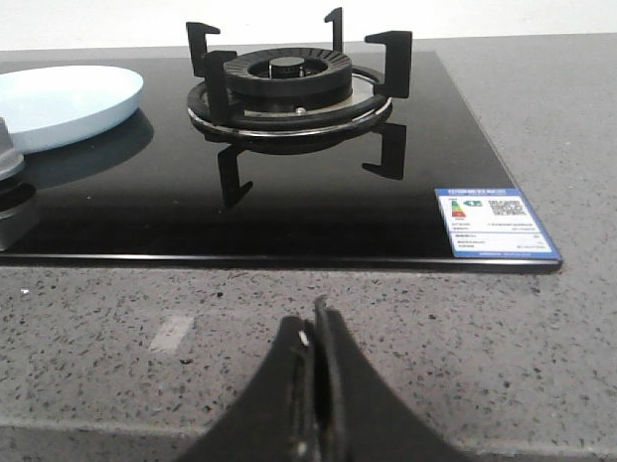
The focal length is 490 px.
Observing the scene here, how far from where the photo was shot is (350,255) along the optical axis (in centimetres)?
23.1

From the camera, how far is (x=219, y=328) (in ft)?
0.661

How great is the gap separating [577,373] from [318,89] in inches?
10.70

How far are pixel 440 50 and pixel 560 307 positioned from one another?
471mm

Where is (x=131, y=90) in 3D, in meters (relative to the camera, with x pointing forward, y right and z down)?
(0.415, -0.151, -0.119)

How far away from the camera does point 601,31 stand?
0.644 metres

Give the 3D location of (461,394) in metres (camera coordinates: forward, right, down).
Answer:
(0.171, 0.052, 0.056)

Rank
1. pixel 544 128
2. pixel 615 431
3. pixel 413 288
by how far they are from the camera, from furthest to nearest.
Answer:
pixel 544 128 → pixel 413 288 → pixel 615 431

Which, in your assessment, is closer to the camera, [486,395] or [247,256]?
[486,395]

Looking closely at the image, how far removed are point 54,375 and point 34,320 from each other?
0.122 ft

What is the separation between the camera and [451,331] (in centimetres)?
19.6

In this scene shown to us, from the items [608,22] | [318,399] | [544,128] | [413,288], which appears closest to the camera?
[318,399]

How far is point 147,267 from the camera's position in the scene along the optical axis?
0.238 metres

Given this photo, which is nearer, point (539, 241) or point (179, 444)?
point (179, 444)

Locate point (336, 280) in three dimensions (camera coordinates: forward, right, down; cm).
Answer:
(22.5, 1.3, 2.3)

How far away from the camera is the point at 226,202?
27.9 cm

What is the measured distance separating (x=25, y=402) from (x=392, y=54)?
0.318m

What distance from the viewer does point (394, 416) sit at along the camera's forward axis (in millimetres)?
70

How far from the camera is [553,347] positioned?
18.8cm

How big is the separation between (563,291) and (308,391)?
0.169 m

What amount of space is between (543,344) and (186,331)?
140mm

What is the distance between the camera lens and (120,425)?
0.165 metres

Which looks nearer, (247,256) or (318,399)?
(318,399)
